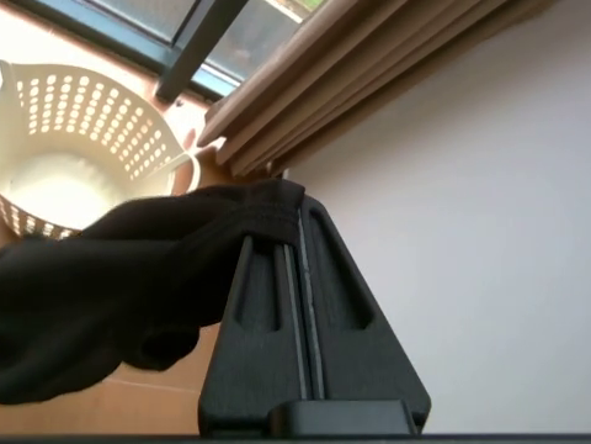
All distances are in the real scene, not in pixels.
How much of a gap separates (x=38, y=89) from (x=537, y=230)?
1.068m

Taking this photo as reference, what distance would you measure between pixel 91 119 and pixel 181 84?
289mm

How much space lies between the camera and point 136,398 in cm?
100.3

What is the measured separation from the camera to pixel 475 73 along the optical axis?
74.1 centimetres

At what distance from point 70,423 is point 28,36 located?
0.988 m

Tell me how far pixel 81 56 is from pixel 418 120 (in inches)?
36.21

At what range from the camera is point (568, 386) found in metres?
0.570

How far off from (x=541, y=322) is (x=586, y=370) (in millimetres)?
75

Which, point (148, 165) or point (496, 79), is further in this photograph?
point (148, 165)

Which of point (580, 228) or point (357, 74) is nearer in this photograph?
point (580, 228)

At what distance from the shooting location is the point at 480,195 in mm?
699

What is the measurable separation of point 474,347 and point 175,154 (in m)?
0.718

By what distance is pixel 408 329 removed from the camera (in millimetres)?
761

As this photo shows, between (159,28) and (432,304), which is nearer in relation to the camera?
(432,304)

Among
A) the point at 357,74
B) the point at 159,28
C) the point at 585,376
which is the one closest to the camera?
the point at 585,376

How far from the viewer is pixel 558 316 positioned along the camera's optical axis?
1.936ft

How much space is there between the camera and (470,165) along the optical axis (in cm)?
72.0

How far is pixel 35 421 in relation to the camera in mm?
846

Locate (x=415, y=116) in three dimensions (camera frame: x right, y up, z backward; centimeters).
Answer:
(23.9, 21.2, -83.0)

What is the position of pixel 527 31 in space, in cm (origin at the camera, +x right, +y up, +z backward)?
(37.3, 30.8, -68.1)

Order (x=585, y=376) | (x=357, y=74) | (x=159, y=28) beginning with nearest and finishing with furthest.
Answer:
(x=585, y=376) → (x=357, y=74) → (x=159, y=28)

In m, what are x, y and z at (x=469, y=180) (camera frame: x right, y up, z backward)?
(0.297, 0.071, -0.718)

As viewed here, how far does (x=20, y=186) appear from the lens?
3.009 feet
